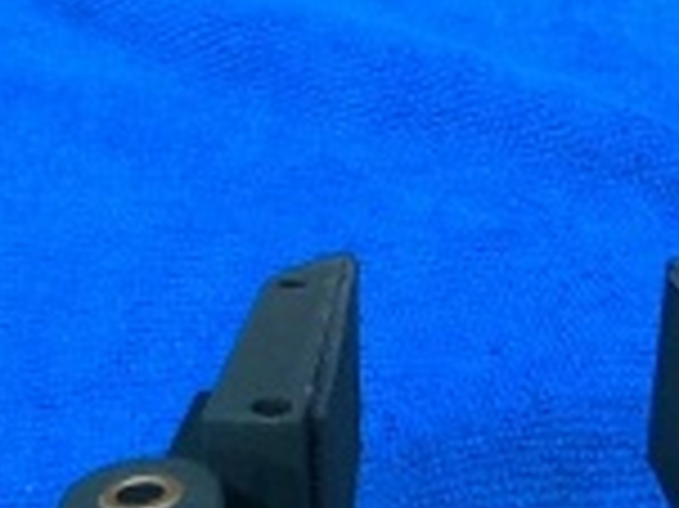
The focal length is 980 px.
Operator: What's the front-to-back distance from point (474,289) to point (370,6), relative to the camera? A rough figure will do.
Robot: 5 cm
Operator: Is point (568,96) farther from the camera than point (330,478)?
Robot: yes
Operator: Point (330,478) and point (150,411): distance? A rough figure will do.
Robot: 8 cm
